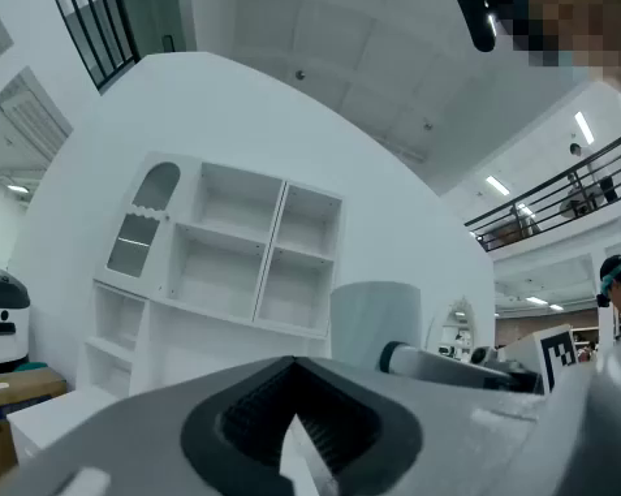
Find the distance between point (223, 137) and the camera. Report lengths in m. It's 1.105m away.
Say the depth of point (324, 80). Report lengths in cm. 309.5cm, roughly.
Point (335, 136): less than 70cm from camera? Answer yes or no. No
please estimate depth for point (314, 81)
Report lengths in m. Approximately 3.125m.
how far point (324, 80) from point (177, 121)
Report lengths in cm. Somewhere around 329.2cm.
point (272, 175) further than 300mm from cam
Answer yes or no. Yes
